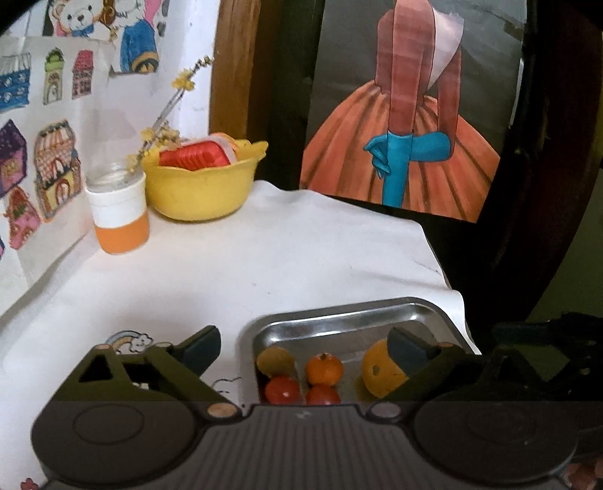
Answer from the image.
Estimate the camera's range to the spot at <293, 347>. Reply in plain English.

I'd estimate 0.234 m.

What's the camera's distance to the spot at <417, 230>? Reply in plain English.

Depth: 0.472 m.

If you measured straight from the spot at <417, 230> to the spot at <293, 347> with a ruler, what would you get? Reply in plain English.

0.345 m

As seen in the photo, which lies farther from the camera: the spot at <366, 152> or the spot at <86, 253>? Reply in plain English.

The spot at <366, 152> is further.

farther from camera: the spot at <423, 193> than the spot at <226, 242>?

yes

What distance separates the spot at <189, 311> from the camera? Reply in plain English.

I'd say 0.255 m.

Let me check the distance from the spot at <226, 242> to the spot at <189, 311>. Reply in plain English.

0.130 m

